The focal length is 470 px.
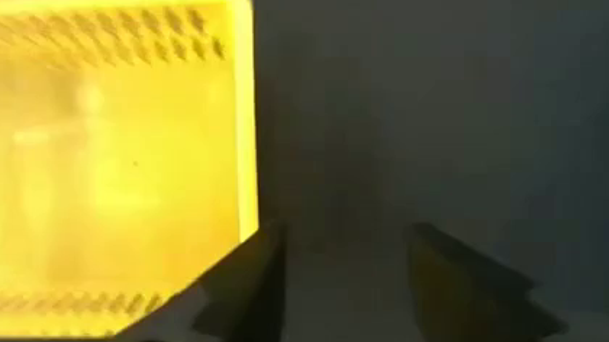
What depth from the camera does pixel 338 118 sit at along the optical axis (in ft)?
0.603

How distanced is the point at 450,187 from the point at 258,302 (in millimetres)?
126

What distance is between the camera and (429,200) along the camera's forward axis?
7.20 inches

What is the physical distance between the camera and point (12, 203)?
0.642 feet

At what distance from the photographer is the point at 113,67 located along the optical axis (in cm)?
18.8

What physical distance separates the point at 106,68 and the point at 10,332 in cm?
10.4

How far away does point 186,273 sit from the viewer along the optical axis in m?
0.191

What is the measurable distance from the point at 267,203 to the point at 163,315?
124 millimetres

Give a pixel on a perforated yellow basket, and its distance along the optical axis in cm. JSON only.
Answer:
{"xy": [42, 155], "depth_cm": 19.3}

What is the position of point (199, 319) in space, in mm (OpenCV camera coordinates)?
(-14, 20, 63)

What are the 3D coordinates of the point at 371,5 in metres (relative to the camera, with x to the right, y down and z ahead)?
(0.026, -0.064, 0.180)

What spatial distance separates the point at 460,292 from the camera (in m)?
0.077

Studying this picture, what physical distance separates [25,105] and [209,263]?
100mm

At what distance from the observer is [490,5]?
17.6 cm

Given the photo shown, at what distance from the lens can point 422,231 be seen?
0.100 metres
